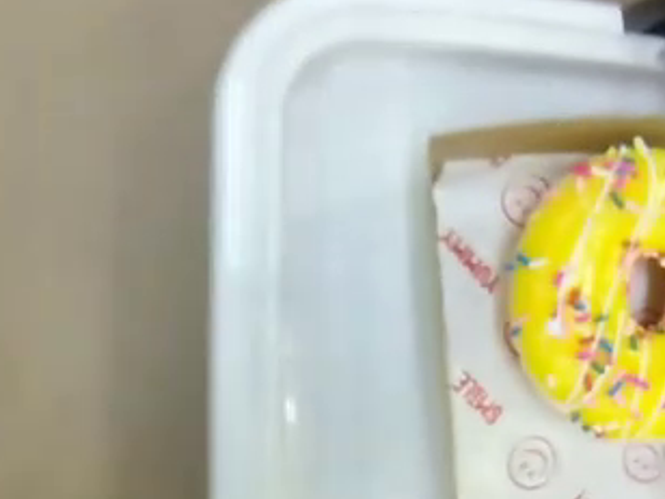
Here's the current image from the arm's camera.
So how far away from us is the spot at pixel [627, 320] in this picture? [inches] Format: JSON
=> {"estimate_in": 8.6}
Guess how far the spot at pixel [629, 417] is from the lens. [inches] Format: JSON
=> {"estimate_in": 8.7}
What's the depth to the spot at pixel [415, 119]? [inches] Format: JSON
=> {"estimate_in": 9.4}
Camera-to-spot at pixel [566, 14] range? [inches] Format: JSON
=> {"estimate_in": 9.2}
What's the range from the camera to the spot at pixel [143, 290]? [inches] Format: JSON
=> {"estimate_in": 9.3}
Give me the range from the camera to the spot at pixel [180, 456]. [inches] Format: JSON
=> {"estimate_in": 9.3}
